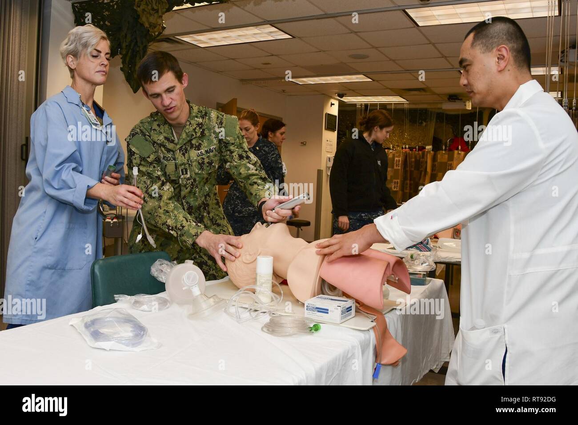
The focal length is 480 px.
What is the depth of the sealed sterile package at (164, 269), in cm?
207.4
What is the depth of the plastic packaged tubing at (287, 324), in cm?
146.5
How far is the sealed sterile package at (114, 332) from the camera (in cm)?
129.7
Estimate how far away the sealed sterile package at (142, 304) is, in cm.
168.7
